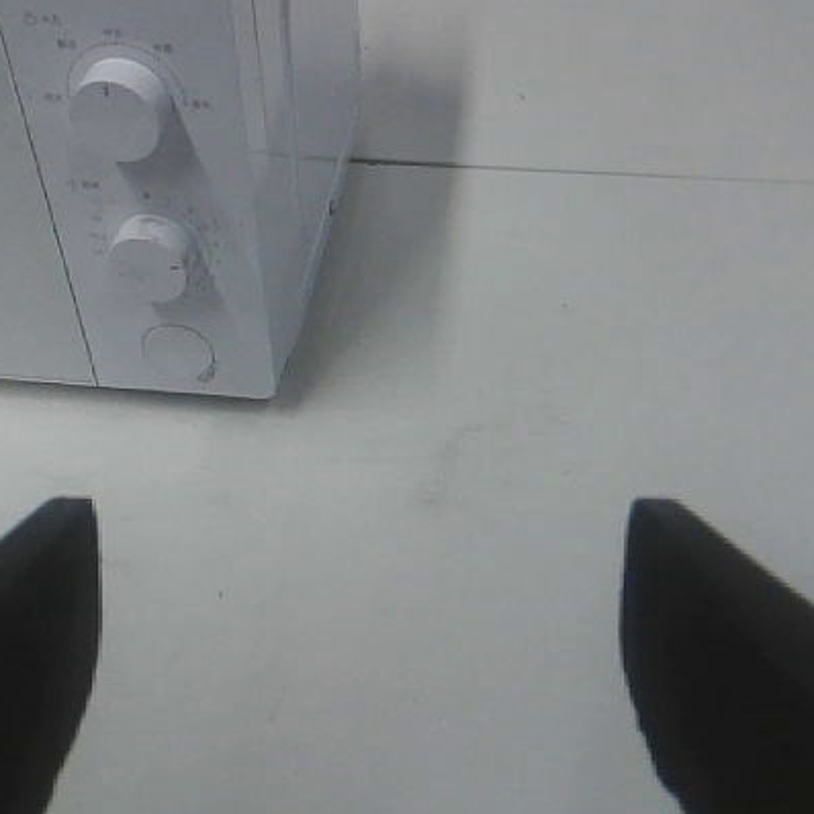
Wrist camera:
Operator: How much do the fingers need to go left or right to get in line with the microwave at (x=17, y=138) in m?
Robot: 0.137 m left
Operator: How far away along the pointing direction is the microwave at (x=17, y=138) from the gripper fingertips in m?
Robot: About 0.321 m
